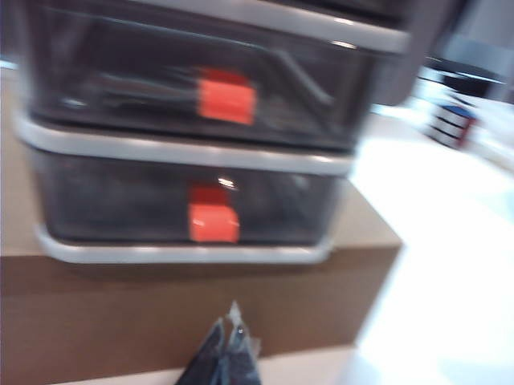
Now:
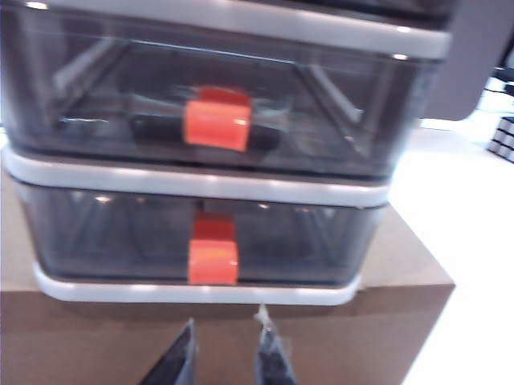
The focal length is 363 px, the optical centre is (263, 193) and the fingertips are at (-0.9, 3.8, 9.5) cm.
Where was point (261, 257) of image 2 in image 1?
[247, 221]
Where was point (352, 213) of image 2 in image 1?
[325, 182]
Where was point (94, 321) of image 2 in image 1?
[96, 282]
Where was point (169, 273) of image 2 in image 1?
[171, 236]
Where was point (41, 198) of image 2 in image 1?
[54, 165]
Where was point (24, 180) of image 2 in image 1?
[41, 147]
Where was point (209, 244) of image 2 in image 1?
[209, 209]
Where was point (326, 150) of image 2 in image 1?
[301, 126]
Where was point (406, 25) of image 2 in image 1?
[372, 23]
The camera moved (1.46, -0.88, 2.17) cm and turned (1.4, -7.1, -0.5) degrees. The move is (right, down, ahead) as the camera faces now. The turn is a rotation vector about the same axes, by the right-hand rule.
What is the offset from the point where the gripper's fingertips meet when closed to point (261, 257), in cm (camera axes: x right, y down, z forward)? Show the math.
In image 1: (247, 221)
Lens distortion: small
Without the rotation = (247, 221) rotated by (-1.4, 7.1, 0.5) degrees = (292, 230)
Disparity in x = 292 - 261 = 31 px
Pixels from centre = 292 - 263 = 29 px
Depth = (focal length * move right - pixels from centre * move ahead) / disparity = (363 * 1.46 - 29 * 2.17) / 31 = (529.98 - 62.93) / 31 = 467.05 / 31 = 15.1 cm
Right of the camera = (x - centre x) * depth / focal length = (261 - 263) * 15.1 / 363 = -0.1 cm
Down from the camera = (y - centre y) * depth / focal length = (257 - 193) * 15.1 / 363 = 2.7 cm
Offset = (right, down, depth) - fingertips = (-0.1, 2.7, 15.1) - (-0.9, 3.8, 9.5) = (0.8, -1.1, 5.6) cm
Would closing now pinch that exact spot? no
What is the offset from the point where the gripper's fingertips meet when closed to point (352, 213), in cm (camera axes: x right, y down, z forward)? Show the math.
In image 1: (325, 182)
Lens distortion: small
Without the rotation = (325, 182) rotated by (-1.4, 7.1, 0.5) degrees = (373, 191)
Disparity in y = 191 - 213 = -22 px
Pixels from centre = 191 - 193 = -2 px
Depth = (focal length * move down - pixels from centre * move ahead) / disparity = (363 * (-0.88) - (-2) * 2.17) / (-22) = (-319.44 - (-4.34)) / (-22) = -315.1 / (-22) = 14.3 cm
Right of the camera = (x - centre x) * depth / focal length = (352 - 263) * 14.3 / 363 = 3.5 cm
Down from the camera = (y - centre y) * depth / focal length = (213 - 193) * 14.3 / 363 = 0.8 cm
Offset = (right, down, depth) - fingertips = (3.5, 0.8, 14.3) - (-0.9, 3.8, 9.5) = (4.4, -3.0, 4.8) cm
Would closing now pinch that exact spot? no
